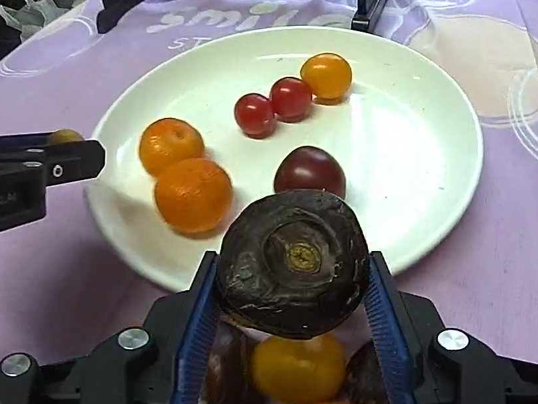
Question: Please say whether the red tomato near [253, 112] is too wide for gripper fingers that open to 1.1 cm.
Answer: Yes

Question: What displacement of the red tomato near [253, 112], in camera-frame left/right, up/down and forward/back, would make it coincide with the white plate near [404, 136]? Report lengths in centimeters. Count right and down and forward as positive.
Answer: (+10.3, +1.6, +0.0)

